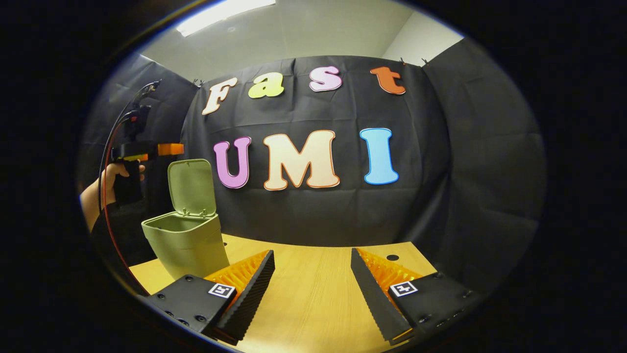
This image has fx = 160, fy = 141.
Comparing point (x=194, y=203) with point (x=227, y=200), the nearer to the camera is point (x=194, y=203).
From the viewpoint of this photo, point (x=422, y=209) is 671 millimetres away.
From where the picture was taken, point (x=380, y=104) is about 694 millimetres away.
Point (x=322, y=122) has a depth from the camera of 736 millimetres.
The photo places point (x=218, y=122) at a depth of 804 millimetres.
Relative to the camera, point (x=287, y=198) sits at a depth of 747 millimetres.
